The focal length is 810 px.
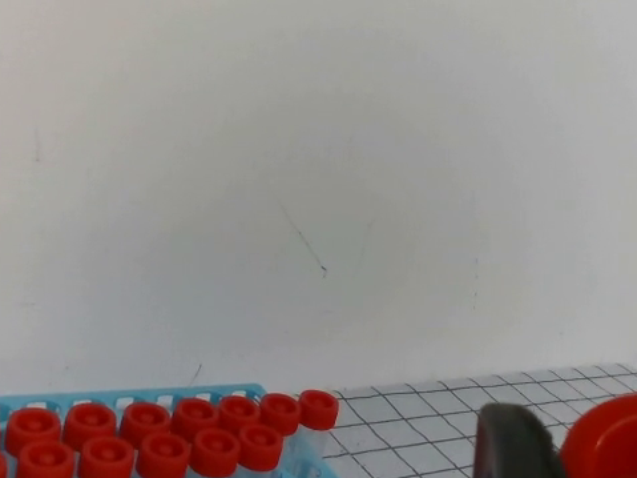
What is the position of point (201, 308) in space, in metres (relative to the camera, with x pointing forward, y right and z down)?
(0.673, -0.097, 0.058)

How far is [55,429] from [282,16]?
1.112 ft

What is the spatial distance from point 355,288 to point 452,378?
0.191 m

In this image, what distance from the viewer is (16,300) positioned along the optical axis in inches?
23.23

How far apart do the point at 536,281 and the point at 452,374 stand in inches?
5.34

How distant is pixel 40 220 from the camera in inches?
22.69

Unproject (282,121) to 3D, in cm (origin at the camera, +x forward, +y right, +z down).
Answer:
(64.2, -2.8, -9.3)

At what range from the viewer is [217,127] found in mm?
616

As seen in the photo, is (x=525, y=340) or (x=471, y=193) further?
(x=525, y=340)

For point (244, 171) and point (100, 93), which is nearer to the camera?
point (100, 93)

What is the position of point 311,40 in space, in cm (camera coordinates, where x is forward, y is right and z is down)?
(62.7, -0.5, -15.2)

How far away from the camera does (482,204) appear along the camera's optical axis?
2.582ft

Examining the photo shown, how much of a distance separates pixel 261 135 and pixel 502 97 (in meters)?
0.244

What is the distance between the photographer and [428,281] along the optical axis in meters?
0.793

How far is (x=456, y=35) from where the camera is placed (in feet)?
2.274

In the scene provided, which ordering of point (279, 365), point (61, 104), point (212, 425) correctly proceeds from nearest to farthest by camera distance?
1. point (212, 425)
2. point (61, 104)
3. point (279, 365)

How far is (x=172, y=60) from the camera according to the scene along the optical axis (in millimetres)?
579

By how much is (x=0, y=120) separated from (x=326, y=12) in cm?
25.0

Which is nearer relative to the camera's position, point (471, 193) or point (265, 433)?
point (265, 433)

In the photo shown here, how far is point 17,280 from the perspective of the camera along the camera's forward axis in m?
0.585

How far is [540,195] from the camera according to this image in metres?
0.822

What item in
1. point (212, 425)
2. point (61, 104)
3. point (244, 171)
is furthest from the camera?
point (244, 171)

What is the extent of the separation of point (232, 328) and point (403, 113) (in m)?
0.236
